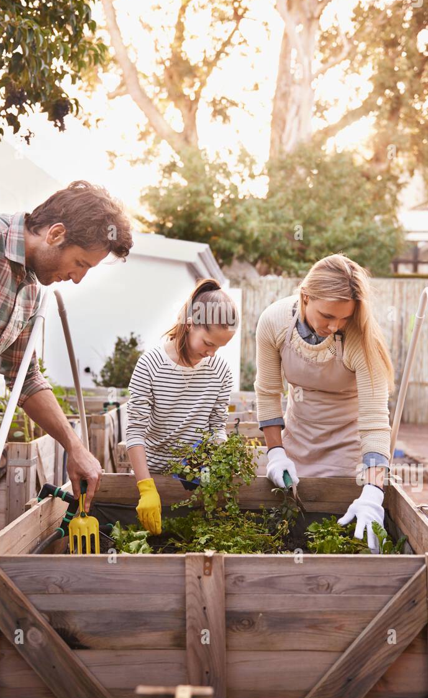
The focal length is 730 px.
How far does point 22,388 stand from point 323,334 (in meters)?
1.15

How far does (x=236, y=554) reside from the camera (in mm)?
2019

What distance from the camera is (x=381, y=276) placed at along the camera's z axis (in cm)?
1593

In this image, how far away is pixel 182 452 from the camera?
2.63 m

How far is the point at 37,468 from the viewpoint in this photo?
3710mm

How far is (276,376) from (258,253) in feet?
39.6

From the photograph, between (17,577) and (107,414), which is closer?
(17,577)

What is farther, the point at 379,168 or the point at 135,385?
the point at 379,168

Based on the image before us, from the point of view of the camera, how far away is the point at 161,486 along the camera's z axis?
8.91 ft

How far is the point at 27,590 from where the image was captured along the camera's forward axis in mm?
1791

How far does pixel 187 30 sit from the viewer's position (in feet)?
57.3

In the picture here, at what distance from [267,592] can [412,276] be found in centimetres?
1847

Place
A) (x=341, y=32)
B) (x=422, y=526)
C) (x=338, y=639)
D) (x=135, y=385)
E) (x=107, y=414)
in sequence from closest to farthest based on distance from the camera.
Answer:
(x=338, y=639)
(x=422, y=526)
(x=135, y=385)
(x=107, y=414)
(x=341, y=32)

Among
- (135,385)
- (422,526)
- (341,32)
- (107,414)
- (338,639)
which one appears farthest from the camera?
(341,32)

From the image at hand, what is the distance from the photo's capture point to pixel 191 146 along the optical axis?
1584 centimetres

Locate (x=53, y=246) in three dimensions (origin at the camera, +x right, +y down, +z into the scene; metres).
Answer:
(-0.46, -0.29, 2.09)

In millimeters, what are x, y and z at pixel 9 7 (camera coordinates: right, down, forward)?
(-986, -1649, 3501)

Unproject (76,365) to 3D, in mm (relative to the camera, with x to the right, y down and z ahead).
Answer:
(-558, 68, 2952)

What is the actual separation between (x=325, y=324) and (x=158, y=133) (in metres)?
15.0

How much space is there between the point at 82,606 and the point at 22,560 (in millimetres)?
187

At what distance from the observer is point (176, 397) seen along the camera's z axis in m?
2.87

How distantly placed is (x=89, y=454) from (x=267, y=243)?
42.2 feet

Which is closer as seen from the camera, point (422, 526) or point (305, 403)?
point (422, 526)
